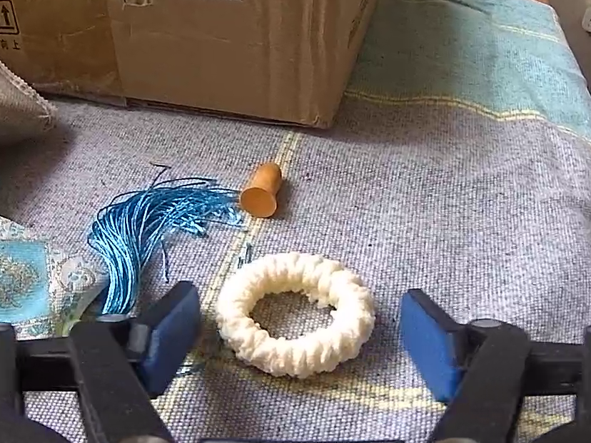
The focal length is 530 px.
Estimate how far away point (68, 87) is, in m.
0.241
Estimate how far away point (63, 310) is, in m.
0.149
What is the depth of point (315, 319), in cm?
15.9
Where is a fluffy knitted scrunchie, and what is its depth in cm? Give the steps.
Pixel: (312, 275)
Opposite edges: (217, 306), (373, 324)
Span in the image = √((373 - 217)² + (324 - 306)²) = 157 px
True span ≈ 4.5 cm
Depth = focal length × true span / span in the image = 530 × 4.5 / 157 = 15.2 cm
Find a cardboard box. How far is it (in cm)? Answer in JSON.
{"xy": [87, 7], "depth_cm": 20.9}
